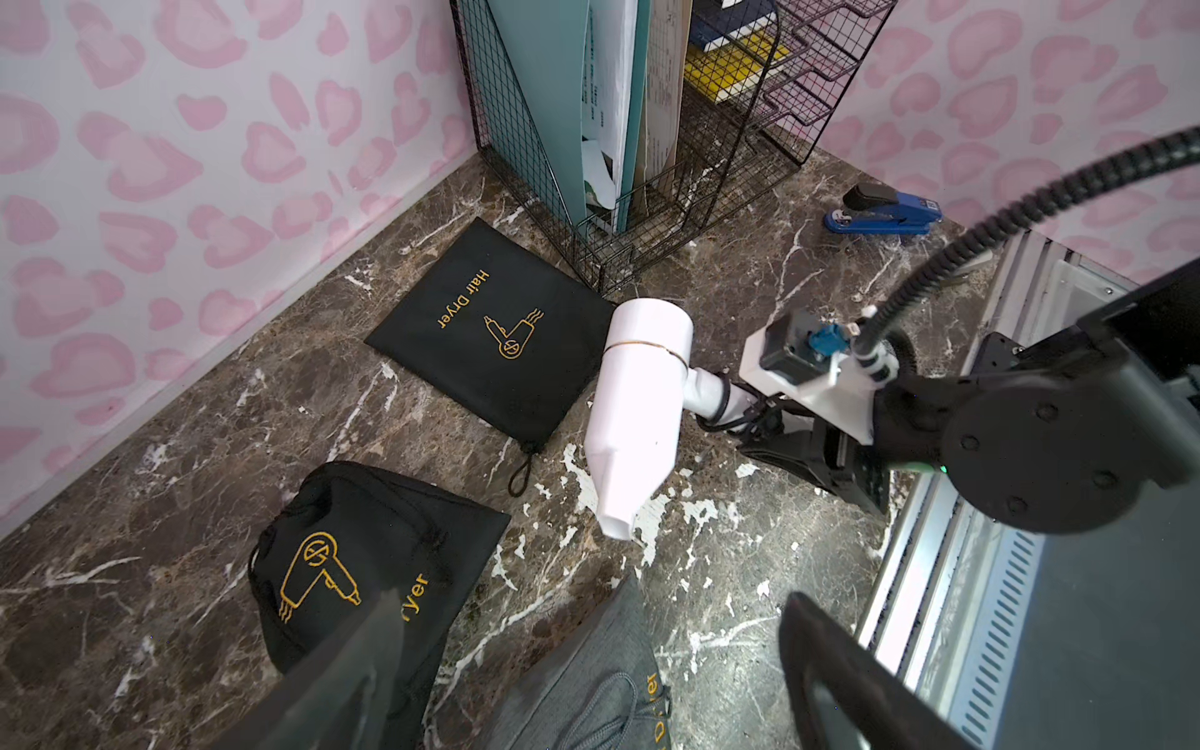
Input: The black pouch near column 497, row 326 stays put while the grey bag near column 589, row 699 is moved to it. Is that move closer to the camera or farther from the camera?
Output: Farther.
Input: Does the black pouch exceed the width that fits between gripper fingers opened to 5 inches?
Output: Yes.
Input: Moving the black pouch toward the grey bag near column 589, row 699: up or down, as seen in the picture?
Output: Down.
